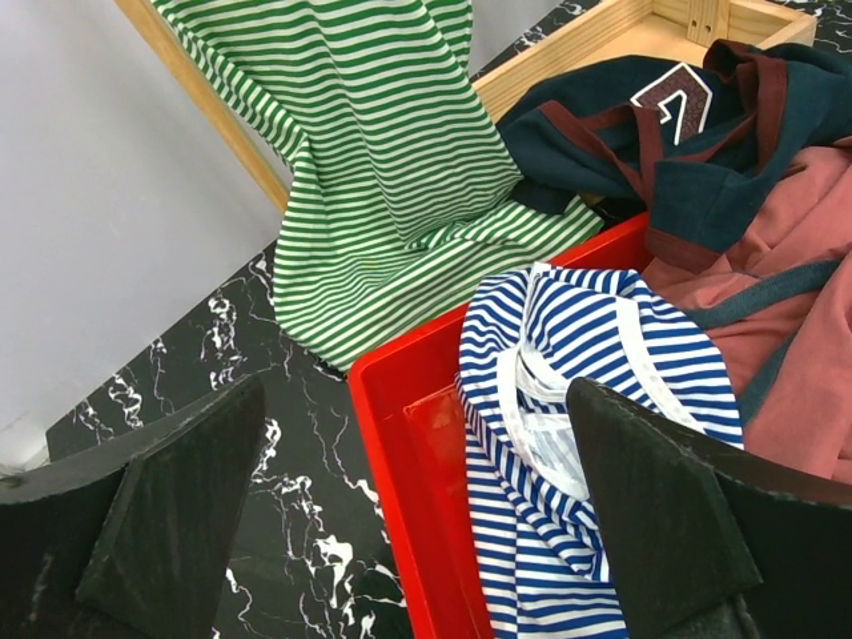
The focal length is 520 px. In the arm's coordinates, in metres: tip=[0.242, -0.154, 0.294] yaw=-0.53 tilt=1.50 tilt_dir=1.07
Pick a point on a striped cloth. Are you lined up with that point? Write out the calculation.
Striped cloth: pixel (356, 89)
Where the gripper would land if lowered straight down: (554, 563)
Error right in the picture ~ -0.078 m
Error up in the picture ~ 0.297 m
Picture right, in the arm's axes = (cos(yaw), sin(yaw)) = (cos(-0.53), sin(-0.53)) = (0.863, -0.506)
Picture up, in the arm's axes = (-sin(yaw), cos(yaw)) = (0.506, 0.863)
Move = error right * picture right + error up * picture up = -0.078 * (0.863, -0.506) + 0.297 * (0.506, 0.863) = (0.083, 0.296) m
New position = tip + move = (0.242, -0.154) + (0.083, 0.296) = (0.325, 0.142) m
Distance to move = sqrt(0.083**2 + 0.296**2) = 0.307 m
Lined up (within 0.02 m)? 0.307 >= 0.02, so no
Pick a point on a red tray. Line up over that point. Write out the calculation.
Red tray: pixel (401, 382)
Where the gripper would land if lowered straight down: (554, 563)
Error right in the picture ~ -0.114 m
Error up in the picture ~ 0.156 m
Picture right, in the arm's axes = (cos(yaw), sin(yaw)) = (cos(-0.53), sin(-0.53)) = (0.863, -0.506)
Picture up, in the arm's axes = (-sin(yaw), cos(yaw)) = (0.506, 0.863)
Move = error right * picture right + error up * picture up = -0.114 * (0.863, -0.506) + 0.156 * (0.506, 0.863) = (-0.019, 0.192) m
New position = tip + move = (0.242, -0.154) + (-0.019, 0.192) = (0.223, 0.038) m
Distance to move = sqrt((-0.019)**2 + 0.192**2) = 0.193 m
Lined up before moving (within 0.02 m)? 0.193 >= 0.02, so no
